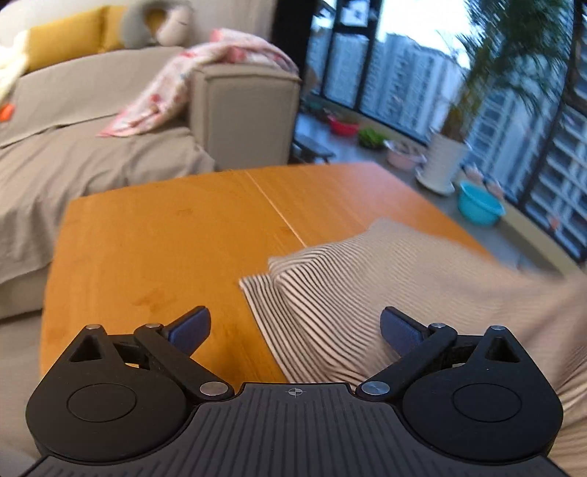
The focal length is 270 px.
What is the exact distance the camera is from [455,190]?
5.854 ft

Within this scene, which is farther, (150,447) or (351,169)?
(351,169)

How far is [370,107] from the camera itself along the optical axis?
265.1 cm

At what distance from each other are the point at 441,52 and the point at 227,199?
2.537 metres

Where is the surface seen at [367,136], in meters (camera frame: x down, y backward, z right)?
(-0.964, -2.316, 0.670)

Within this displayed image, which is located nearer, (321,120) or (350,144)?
(350,144)

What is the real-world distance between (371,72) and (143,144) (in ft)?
8.815

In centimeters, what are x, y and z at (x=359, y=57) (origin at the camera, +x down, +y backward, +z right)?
(-203.3, -246.3, 72.0)

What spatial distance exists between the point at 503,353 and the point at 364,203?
13.14 inches

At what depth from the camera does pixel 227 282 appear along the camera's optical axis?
234 mm

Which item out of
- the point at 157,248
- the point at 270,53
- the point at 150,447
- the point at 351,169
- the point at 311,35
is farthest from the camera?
the point at 311,35

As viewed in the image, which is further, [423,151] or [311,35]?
[423,151]

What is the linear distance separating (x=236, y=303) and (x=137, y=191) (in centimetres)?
22.7

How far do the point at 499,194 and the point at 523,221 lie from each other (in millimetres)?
275

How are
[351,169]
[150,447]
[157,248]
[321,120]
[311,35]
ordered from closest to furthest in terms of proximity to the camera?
1. [150,447]
2. [157,248]
3. [351,169]
4. [311,35]
5. [321,120]

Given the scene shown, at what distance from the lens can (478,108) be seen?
4.436 feet

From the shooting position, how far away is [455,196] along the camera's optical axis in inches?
68.98

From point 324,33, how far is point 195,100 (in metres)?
3.098

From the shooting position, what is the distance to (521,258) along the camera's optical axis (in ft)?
4.342

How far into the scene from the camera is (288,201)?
1.162 ft

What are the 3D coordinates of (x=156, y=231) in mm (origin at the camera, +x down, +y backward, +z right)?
(-11, -269, -147)

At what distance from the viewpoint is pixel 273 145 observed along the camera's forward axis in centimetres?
70.5

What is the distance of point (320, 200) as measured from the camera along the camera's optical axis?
1.211 ft
